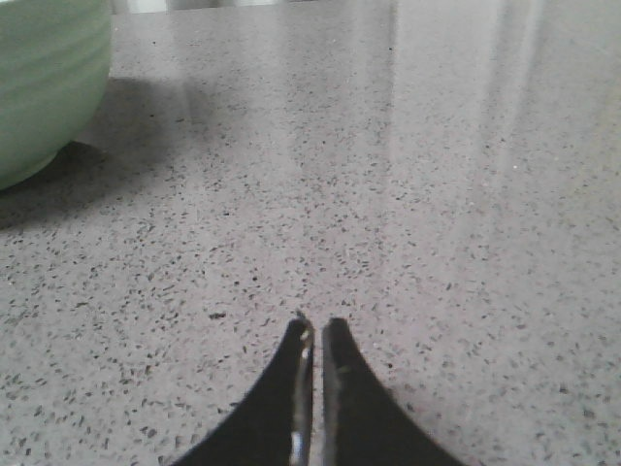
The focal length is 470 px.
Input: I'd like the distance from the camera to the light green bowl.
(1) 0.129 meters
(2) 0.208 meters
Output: 2
